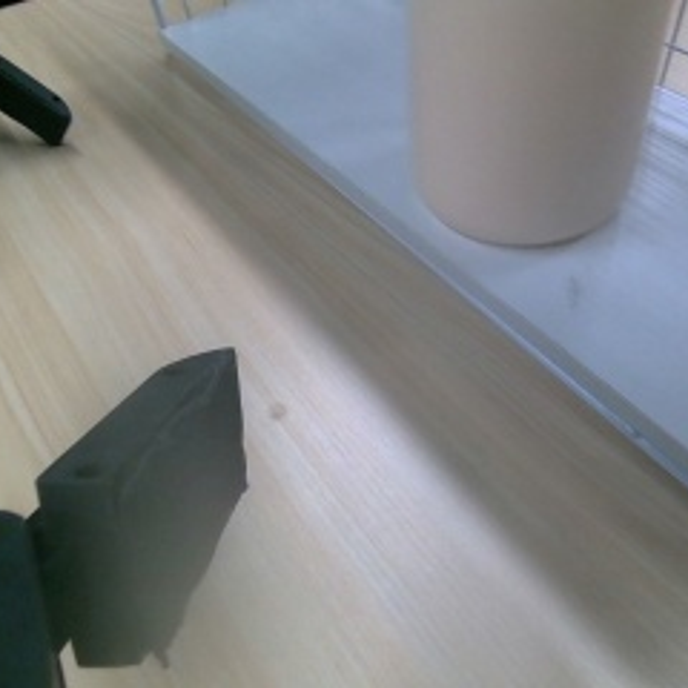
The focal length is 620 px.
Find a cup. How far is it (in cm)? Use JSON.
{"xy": [531, 107], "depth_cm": 17.9}
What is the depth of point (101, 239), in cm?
26.1
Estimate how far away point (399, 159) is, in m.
0.262
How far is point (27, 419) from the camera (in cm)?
20.4
